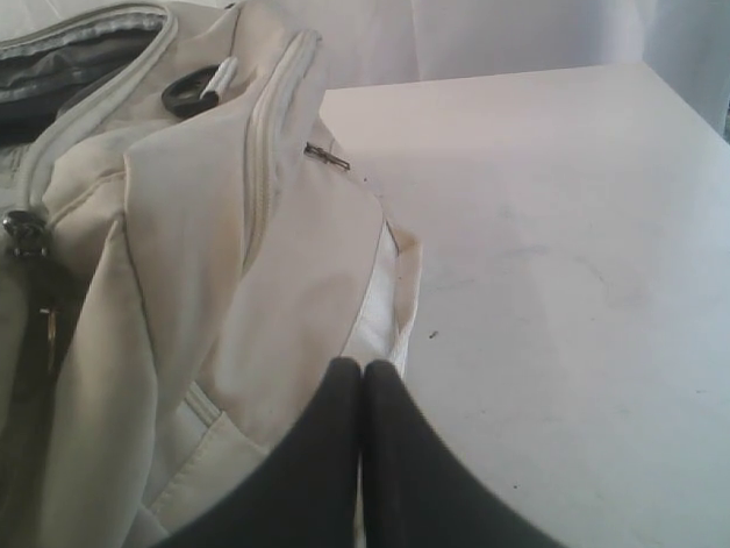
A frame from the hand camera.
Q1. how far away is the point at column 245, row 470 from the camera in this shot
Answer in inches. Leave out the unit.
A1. 10.2

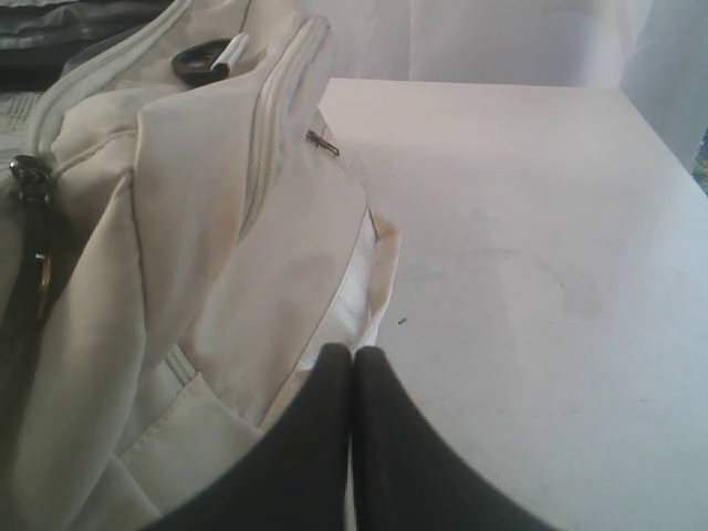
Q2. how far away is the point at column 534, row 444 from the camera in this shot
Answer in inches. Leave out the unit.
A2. 11.5

